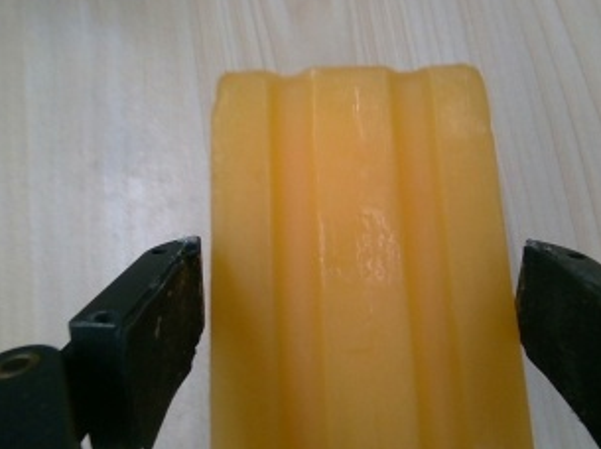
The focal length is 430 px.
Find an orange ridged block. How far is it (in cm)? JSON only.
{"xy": [367, 369], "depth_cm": 9.6}
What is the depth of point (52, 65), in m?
0.21
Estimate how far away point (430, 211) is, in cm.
10.3
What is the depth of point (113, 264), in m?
0.19
